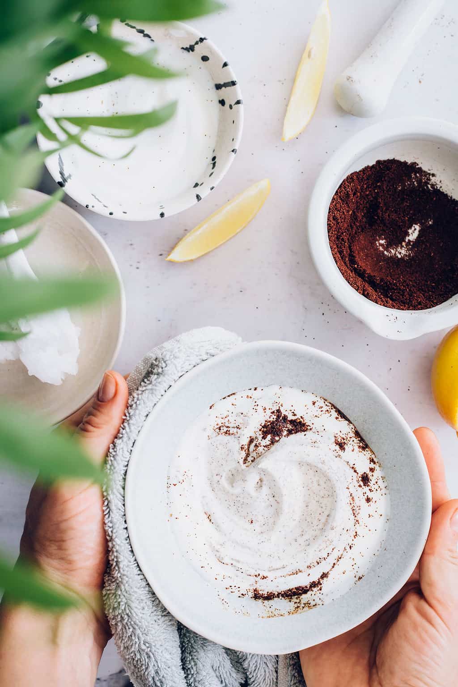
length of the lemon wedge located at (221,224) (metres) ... 0.07
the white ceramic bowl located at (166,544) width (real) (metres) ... 0.16
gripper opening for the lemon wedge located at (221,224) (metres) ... 0.02
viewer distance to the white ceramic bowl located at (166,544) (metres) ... 0.42
